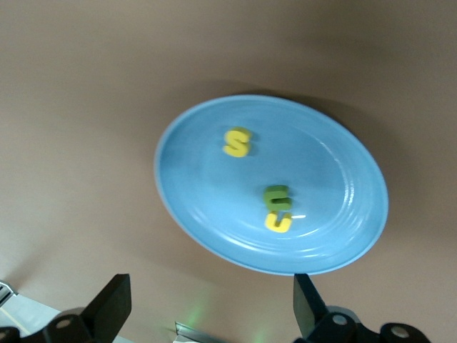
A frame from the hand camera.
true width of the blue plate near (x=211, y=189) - 18.9cm
